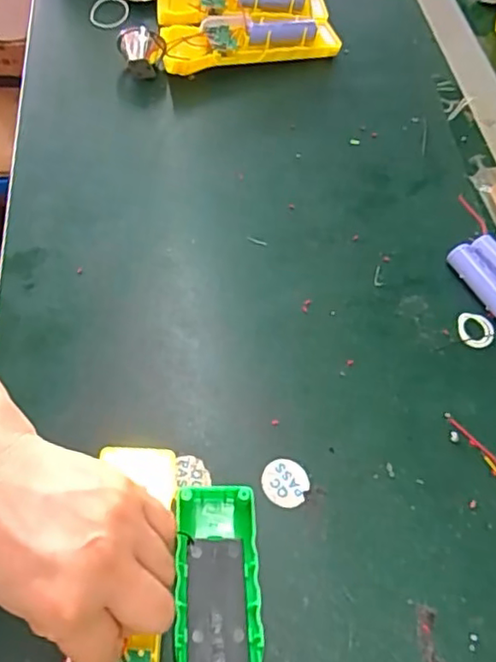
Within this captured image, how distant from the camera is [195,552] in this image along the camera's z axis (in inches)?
12.78

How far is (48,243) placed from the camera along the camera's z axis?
0.417 metres

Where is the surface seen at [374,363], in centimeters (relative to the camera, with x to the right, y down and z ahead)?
(8.1, 2.1, 40.0)

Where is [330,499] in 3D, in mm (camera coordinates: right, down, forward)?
(47, 96, 354)

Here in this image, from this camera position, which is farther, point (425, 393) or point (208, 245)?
point (208, 245)

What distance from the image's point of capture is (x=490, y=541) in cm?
35.2

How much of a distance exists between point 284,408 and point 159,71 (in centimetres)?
33.0

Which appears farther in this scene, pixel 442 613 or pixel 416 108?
pixel 416 108

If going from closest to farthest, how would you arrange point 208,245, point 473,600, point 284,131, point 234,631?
1. point 234,631
2. point 473,600
3. point 208,245
4. point 284,131

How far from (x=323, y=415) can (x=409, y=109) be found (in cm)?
30.1

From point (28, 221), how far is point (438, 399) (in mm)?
309

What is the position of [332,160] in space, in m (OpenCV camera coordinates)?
(0.068, -0.141, 0.492)

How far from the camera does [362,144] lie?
19.85 inches

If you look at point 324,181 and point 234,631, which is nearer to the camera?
point 234,631

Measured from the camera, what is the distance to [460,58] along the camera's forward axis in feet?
1.891

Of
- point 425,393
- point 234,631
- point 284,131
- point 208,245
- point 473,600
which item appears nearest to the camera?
point 234,631

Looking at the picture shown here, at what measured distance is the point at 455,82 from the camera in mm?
551

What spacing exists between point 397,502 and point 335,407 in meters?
0.065

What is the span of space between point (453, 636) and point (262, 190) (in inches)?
12.49

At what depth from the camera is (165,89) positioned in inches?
20.40

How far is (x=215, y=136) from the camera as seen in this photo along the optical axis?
0.502 metres

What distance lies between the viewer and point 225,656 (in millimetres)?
298

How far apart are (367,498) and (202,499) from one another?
3.79 inches
